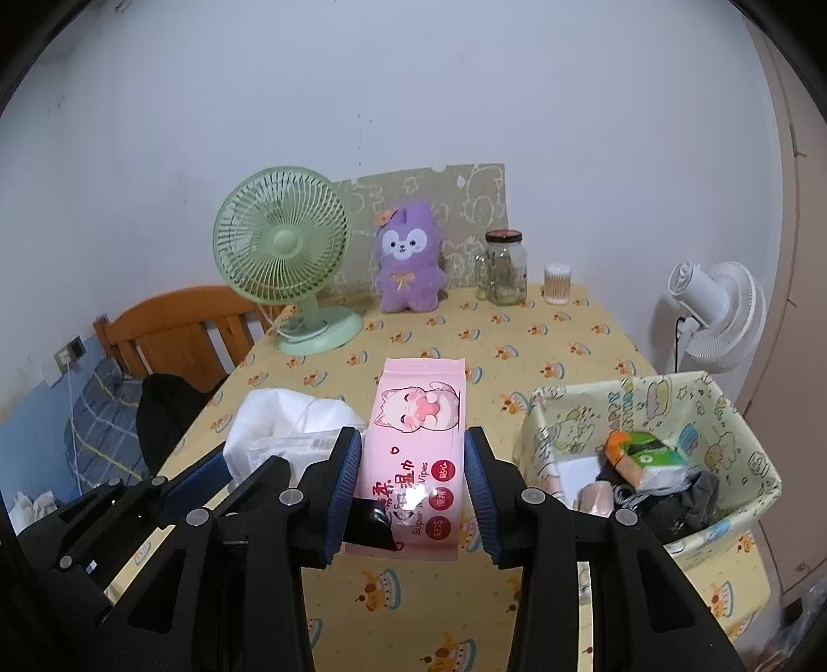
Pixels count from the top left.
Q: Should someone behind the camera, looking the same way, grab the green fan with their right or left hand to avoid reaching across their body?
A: left
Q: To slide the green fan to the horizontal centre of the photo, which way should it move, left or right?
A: right
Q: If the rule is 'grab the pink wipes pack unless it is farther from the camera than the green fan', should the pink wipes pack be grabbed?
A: yes
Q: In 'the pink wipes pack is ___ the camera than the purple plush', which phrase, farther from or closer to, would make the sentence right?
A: closer to
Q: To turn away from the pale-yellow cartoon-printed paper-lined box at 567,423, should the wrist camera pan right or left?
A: left
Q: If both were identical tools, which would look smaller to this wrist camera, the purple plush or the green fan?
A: the purple plush
